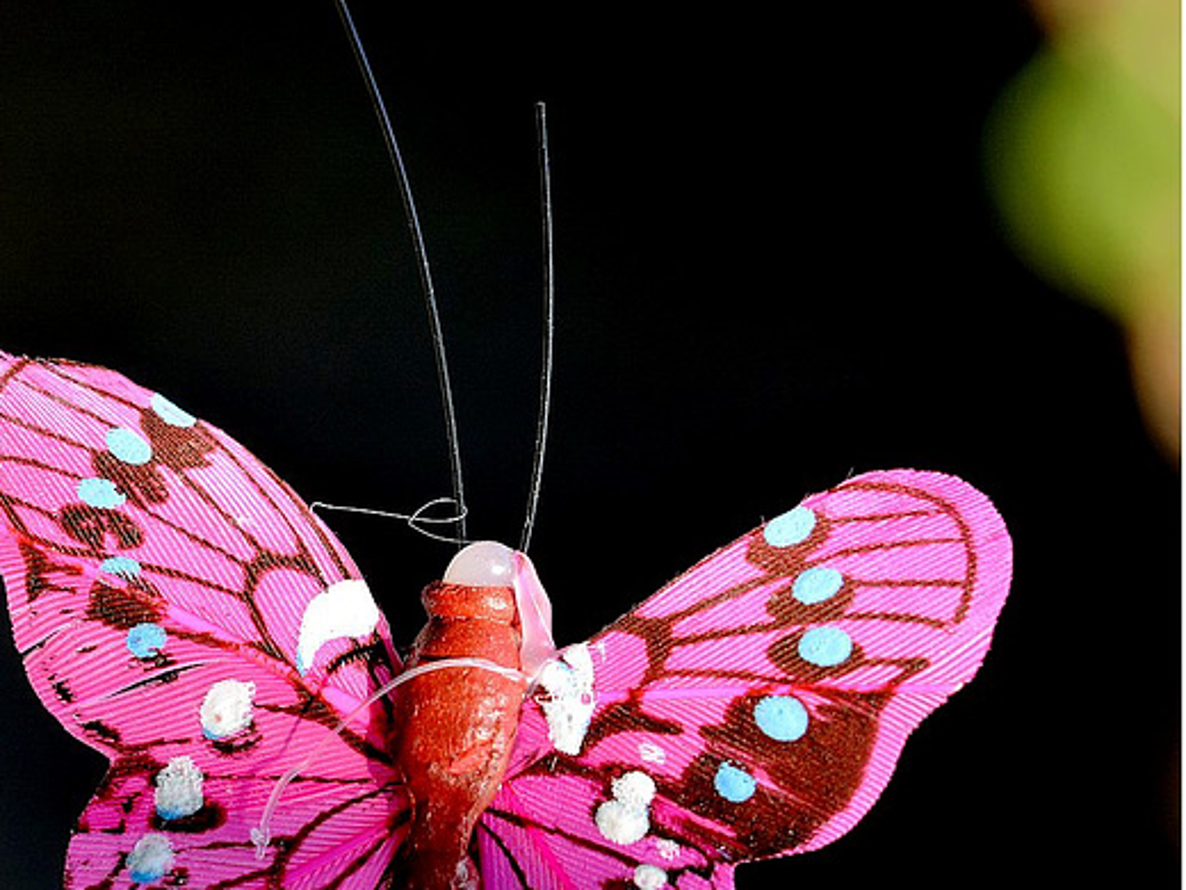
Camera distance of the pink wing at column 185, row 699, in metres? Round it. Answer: Approx. 0.11 m.
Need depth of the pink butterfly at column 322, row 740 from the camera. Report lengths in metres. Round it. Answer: Approx. 0.11 m.
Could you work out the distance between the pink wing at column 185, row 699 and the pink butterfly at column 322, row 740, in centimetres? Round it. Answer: Approx. 1 cm.
